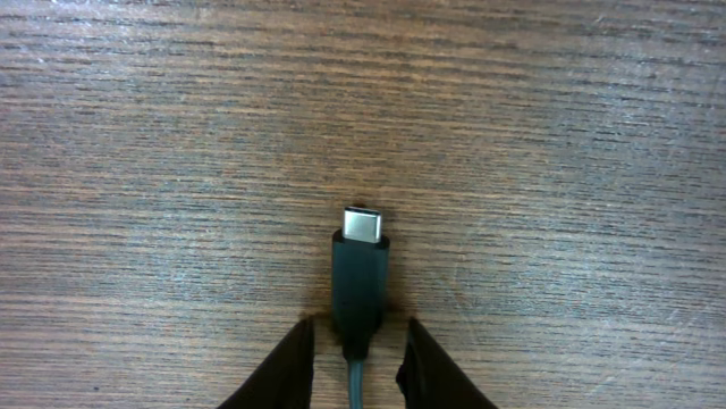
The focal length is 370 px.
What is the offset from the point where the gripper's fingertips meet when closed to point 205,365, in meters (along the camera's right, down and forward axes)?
(-0.042, 0.009, 0.006)

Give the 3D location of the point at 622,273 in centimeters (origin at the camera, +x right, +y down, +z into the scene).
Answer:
(6.2, 1.6, 8.6)

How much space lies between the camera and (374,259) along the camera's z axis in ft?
0.261

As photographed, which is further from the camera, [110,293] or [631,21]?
[110,293]

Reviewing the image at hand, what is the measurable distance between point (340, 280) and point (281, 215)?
0.064 ft

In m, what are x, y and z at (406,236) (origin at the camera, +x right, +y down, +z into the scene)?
(0.011, 0.007, 0.082)

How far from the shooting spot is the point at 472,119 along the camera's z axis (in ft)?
0.232

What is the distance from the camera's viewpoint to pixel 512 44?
65mm

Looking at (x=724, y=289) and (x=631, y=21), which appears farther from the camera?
(x=724, y=289)

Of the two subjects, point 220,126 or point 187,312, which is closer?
point 220,126

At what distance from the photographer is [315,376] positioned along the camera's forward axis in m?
0.102

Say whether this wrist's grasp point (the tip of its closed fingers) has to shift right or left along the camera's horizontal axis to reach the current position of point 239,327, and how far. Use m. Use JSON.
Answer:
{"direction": "left", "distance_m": 0.031}

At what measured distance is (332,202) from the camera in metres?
0.079

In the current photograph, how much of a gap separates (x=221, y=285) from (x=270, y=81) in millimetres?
50

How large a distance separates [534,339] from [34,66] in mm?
124

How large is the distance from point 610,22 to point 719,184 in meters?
0.044

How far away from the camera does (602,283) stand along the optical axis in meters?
0.087

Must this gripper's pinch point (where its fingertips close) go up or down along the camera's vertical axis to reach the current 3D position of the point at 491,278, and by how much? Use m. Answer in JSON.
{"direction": "up", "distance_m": 0.017}

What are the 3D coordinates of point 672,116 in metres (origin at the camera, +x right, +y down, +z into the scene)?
(0.060, -0.017, 0.070)

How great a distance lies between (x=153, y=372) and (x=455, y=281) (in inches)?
3.40

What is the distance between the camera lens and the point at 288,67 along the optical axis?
0.067 meters

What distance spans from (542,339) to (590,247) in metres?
0.028

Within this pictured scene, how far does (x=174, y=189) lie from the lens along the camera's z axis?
0.255 feet

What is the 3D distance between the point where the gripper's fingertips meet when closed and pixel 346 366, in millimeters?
11

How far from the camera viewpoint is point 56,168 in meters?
0.076
